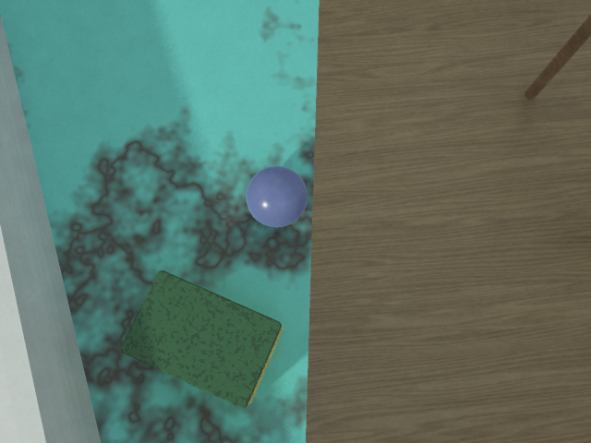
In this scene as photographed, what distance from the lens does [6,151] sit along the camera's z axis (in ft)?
1.177

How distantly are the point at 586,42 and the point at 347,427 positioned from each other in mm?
1100

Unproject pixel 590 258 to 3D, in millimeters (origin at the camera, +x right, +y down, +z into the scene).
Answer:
(664, 84, 1209)

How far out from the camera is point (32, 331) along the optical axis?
311 mm

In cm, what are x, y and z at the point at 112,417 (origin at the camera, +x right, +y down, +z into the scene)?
(-12.2, 13.1, 35.8)

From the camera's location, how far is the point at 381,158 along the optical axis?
127.2 cm

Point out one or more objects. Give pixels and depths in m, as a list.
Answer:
- sponge (202, 339): 0.332 m

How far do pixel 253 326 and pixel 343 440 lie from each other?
2.893 ft

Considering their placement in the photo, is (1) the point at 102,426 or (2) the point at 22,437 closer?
(2) the point at 22,437

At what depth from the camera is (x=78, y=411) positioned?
0.335m

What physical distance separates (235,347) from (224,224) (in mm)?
98

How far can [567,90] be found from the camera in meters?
1.314

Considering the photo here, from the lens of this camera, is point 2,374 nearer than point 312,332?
Yes

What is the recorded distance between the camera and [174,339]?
332 millimetres

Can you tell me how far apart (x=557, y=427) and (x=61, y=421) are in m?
1.103

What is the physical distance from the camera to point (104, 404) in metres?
0.360

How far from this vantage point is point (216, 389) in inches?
12.77

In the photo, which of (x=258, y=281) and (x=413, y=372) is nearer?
(x=258, y=281)
